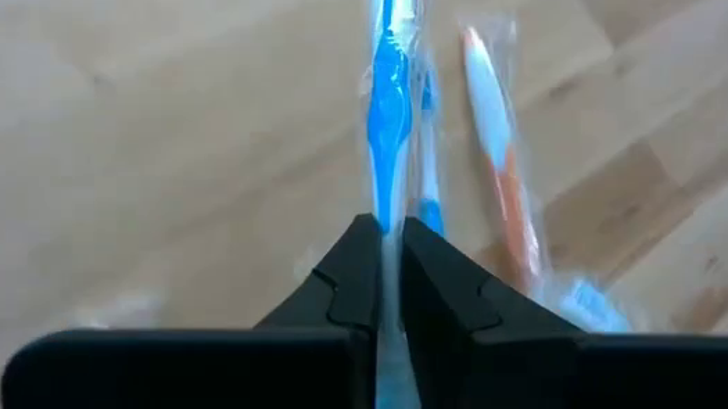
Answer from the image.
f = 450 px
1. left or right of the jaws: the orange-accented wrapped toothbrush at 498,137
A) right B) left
A
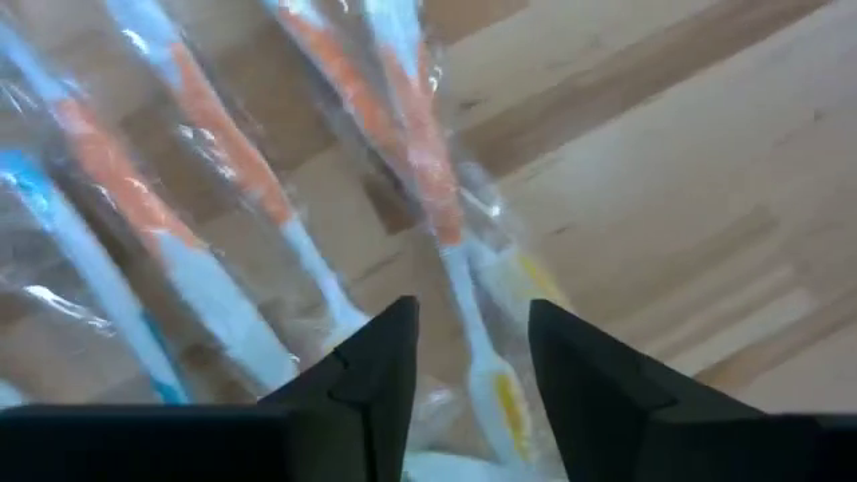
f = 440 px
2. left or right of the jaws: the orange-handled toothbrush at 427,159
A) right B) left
B
